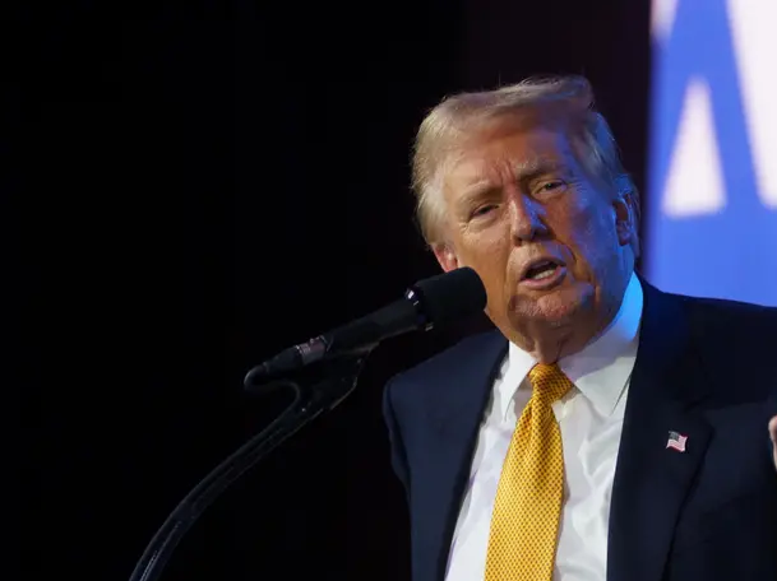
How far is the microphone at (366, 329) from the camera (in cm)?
792.9
